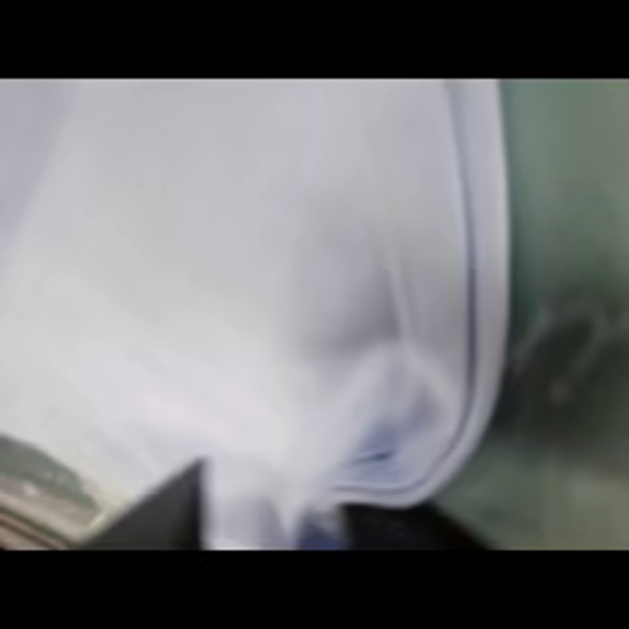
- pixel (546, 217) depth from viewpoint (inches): 4.5
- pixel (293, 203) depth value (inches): 5.7
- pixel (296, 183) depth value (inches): 5.6
